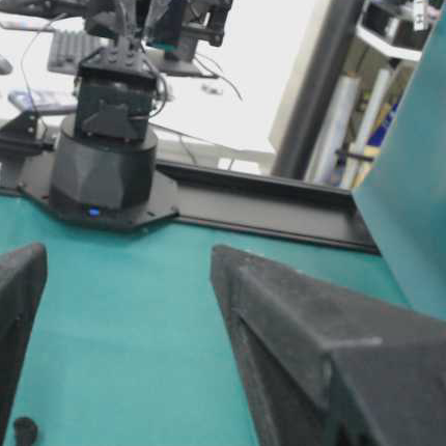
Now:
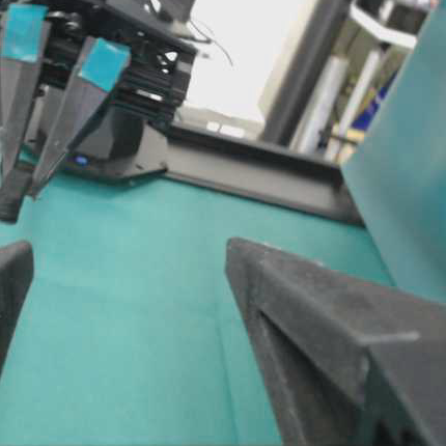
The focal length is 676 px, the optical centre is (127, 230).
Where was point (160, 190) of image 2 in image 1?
[172, 234]
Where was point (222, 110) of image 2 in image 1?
[232, 145]
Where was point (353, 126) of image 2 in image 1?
[369, 142]
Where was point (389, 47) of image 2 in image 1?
[398, 63]
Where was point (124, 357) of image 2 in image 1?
[144, 408]
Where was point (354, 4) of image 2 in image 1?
[360, 24]
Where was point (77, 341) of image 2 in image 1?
[97, 395]
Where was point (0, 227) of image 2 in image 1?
hidden
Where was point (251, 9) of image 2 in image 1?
[257, 38]
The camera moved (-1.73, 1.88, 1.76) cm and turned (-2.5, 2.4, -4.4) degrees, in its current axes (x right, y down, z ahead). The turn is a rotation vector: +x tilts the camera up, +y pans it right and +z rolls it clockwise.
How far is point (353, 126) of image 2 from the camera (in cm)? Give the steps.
Match in image 1: (369, 142)
Lens distortion: small
Without the rotation = (369, 142) rotated by (2.5, -2.4, 4.4) degrees = (346, 131)
Disparity in x = 346 - 353 = -7 px, too small to triangulate
Depth ≈ 251.2 cm
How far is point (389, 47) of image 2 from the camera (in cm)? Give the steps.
Match in image 1: (398, 63)
Lens distortion: small
Without the rotation = (398, 63) rotated by (2.5, -2.4, 4.4) degrees = (381, 55)
Disparity in x = 381 - 389 = -8 px, too small to triangulate
Depth ≈ 221.2 cm
